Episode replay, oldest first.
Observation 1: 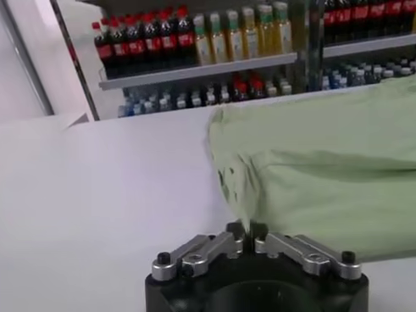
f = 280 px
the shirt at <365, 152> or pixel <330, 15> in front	the shirt at <365, 152>
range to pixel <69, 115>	60.3 centimeters
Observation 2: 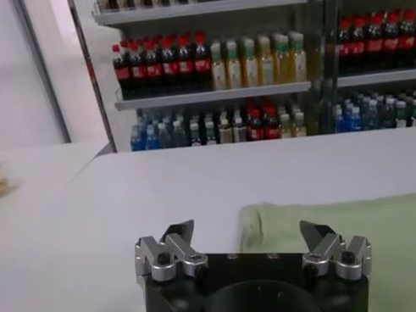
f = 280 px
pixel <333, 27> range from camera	103.9 centimeters
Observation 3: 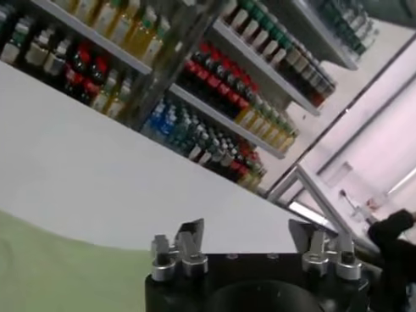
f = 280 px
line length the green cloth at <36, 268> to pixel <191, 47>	109.7 centimeters
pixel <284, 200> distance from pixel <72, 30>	244.4 centimeters
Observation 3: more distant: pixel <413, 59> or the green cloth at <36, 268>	pixel <413, 59>
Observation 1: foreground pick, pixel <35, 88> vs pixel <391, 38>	pixel <391, 38>
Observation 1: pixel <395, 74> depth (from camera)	126.2 centimeters
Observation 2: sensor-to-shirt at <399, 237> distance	25.6 centimeters
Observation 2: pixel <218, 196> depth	36.6 centimeters
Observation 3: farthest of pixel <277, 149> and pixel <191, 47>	pixel <277, 149>
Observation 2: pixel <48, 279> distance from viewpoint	27.9 centimeters
